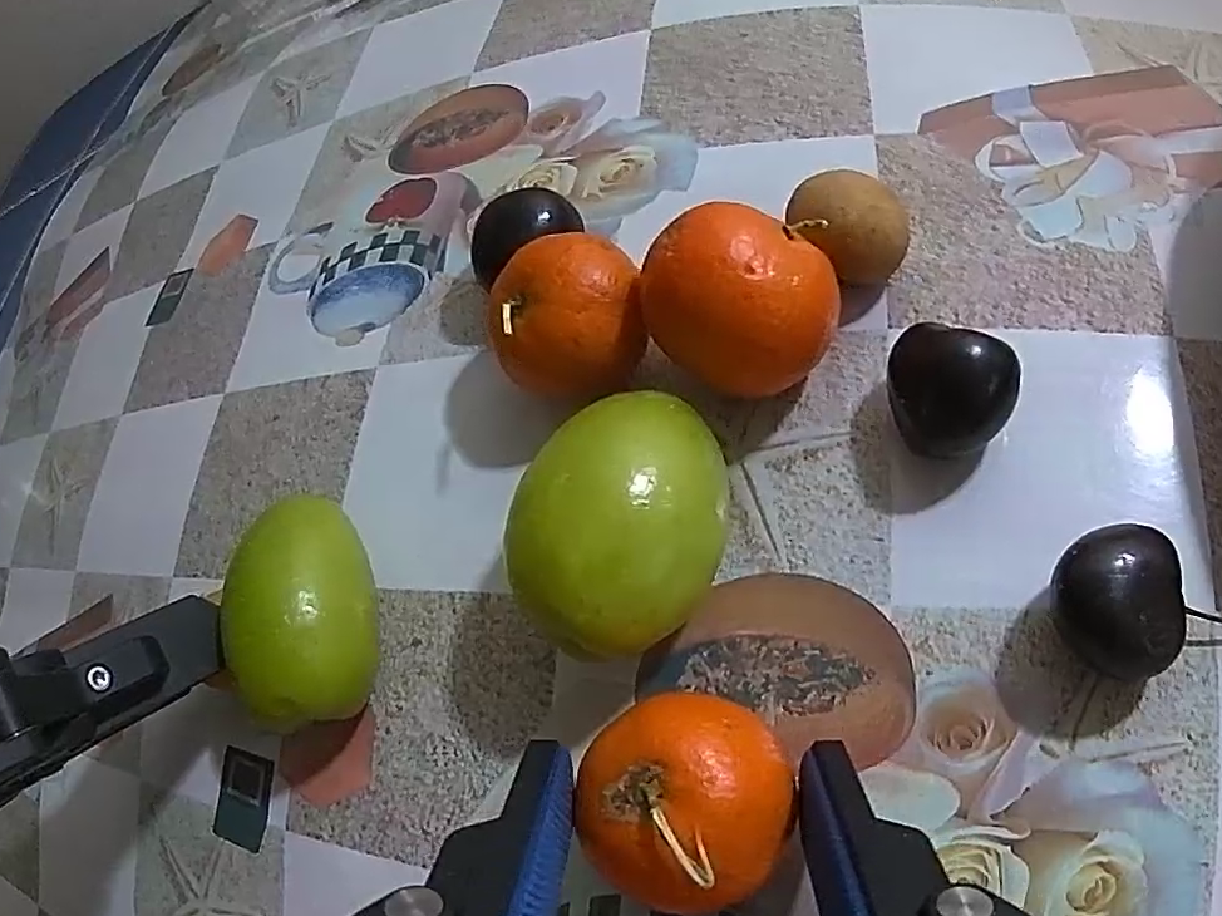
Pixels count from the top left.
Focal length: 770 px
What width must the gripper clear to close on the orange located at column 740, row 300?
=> 3.8cm or so.
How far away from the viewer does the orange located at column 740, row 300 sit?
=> Looks like 13.1cm.
